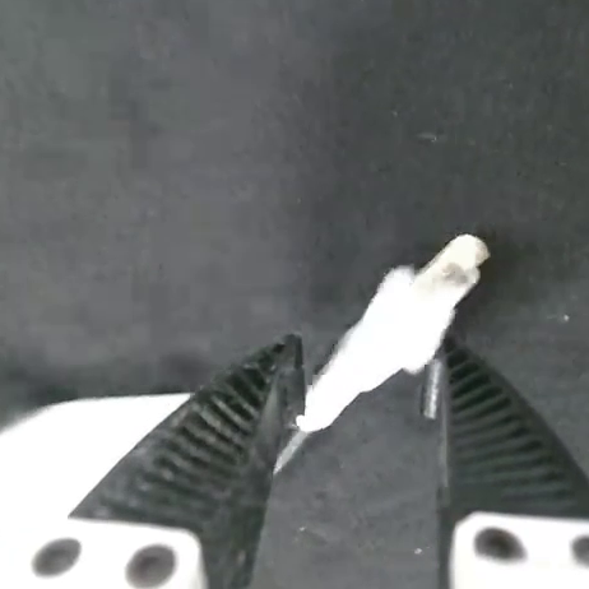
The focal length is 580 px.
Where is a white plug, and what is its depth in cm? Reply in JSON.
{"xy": [392, 328], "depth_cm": 12.3}
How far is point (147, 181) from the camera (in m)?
0.12
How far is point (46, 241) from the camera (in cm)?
12.5
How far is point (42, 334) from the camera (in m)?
0.14
